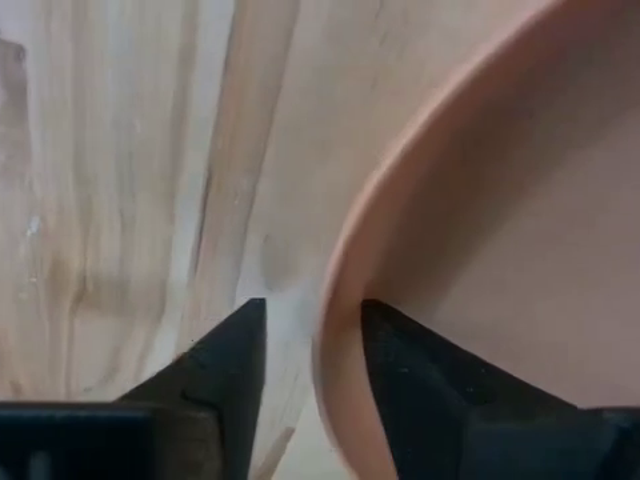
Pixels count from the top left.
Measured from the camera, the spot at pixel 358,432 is 4.6 in away.
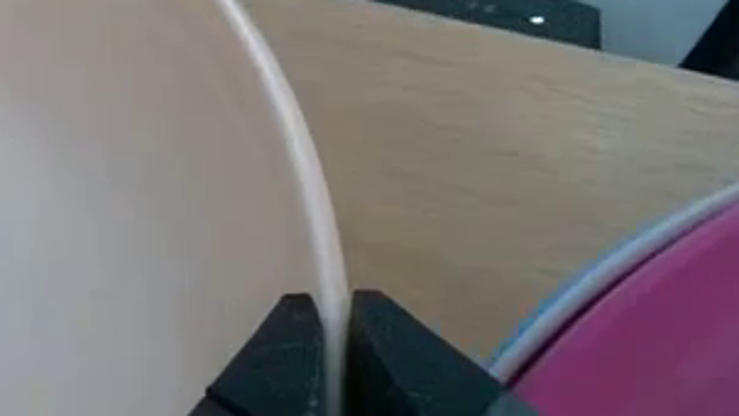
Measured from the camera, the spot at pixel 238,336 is 4.8 in away.
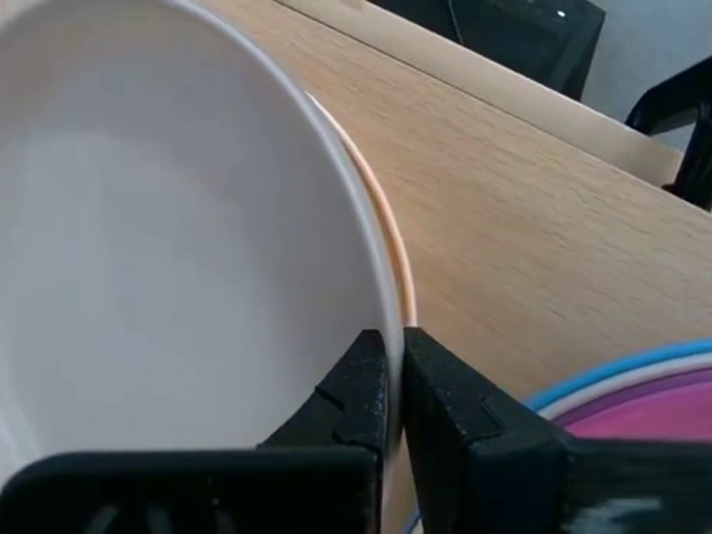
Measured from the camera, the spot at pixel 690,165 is 9.1 in away.
